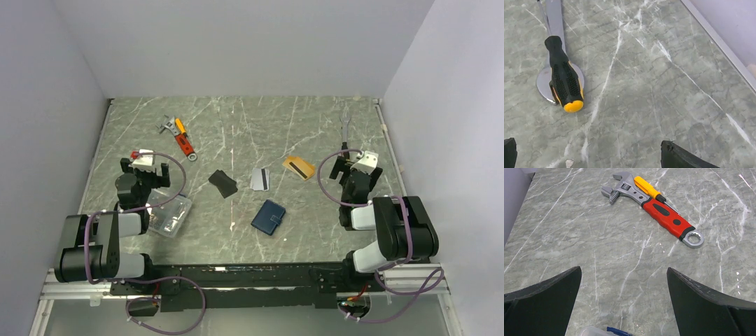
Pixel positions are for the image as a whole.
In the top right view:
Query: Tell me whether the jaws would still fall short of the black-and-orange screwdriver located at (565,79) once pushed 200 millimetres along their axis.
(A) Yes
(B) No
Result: B
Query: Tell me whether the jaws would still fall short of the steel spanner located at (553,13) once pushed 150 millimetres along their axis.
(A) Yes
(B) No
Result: A
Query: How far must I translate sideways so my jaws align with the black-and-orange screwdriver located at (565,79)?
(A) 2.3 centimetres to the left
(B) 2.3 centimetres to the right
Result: A
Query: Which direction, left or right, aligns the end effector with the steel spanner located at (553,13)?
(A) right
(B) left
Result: B
